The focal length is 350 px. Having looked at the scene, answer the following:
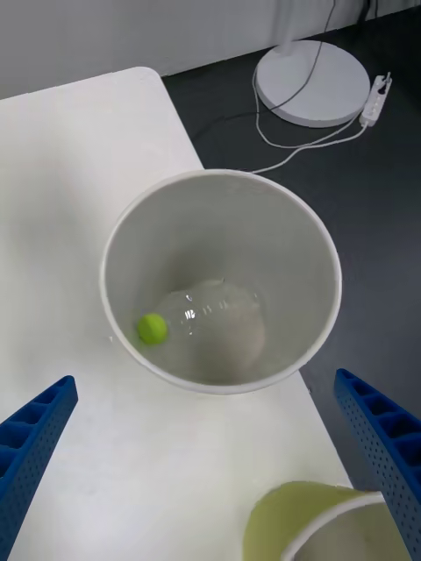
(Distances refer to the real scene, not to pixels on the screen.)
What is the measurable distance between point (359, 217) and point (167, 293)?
1243 millimetres

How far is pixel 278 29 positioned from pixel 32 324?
1.945 m

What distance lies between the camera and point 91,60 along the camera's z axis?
1493 millimetres

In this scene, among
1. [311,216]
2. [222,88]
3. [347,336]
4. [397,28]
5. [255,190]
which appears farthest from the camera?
[397,28]

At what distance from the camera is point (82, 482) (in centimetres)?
43.2

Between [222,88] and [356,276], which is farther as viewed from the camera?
[222,88]

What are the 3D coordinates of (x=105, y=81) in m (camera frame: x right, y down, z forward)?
(-0.206, -0.413, 0.696)

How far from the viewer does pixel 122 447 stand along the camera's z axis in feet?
1.472

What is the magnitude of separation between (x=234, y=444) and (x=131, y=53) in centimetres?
171.0

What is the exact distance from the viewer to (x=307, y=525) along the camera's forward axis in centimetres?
22.9

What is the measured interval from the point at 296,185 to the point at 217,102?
2.046ft

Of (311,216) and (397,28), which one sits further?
(397,28)

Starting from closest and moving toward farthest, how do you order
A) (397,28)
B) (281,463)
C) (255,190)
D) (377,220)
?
(255,190) < (281,463) < (377,220) < (397,28)

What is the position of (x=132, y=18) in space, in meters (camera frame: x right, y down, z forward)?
(-0.306, -1.094, 1.407)

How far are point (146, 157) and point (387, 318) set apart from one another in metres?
1.091

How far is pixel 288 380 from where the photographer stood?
485 millimetres

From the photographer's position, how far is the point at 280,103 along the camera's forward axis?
5.444ft

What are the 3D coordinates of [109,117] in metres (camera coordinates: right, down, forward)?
(-0.188, -0.321, 0.661)

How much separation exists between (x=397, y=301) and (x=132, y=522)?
1.240 m

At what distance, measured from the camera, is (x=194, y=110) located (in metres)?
1.707

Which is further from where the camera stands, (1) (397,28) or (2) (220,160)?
(1) (397,28)

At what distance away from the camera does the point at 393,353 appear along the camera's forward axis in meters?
1.238

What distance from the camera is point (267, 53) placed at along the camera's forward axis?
1.789 metres
